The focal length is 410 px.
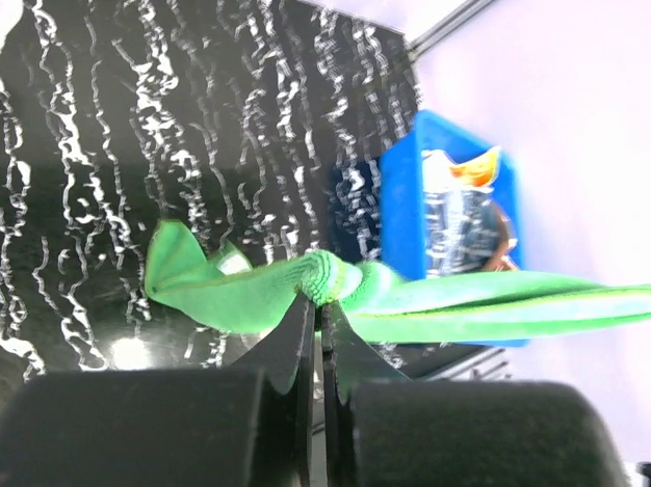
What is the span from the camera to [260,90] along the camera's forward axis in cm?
66.1

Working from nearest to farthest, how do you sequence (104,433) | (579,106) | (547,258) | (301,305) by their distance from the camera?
(104,433), (301,305), (579,106), (547,258)

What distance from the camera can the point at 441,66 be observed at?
964mm

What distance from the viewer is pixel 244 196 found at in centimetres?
60.4

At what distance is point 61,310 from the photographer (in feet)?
1.44

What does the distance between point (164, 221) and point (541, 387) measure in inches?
21.37

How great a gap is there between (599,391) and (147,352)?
2.649 ft

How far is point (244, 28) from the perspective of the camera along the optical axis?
669 mm

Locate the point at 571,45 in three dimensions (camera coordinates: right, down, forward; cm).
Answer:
(45.6, -36.9, 75.0)

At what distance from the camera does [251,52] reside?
666 millimetres

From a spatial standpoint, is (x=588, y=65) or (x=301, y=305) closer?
(x=301, y=305)

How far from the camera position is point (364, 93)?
2.668 feet

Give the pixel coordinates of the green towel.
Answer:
[252,292]

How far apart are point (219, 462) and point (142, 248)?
1.710ft

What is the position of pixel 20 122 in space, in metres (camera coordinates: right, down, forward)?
(-0.344, -0.137, 0.452)

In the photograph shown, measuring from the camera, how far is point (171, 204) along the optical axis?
1.758ft

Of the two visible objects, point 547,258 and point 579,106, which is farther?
point 547,258

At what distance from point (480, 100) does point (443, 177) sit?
23.7 centimetres
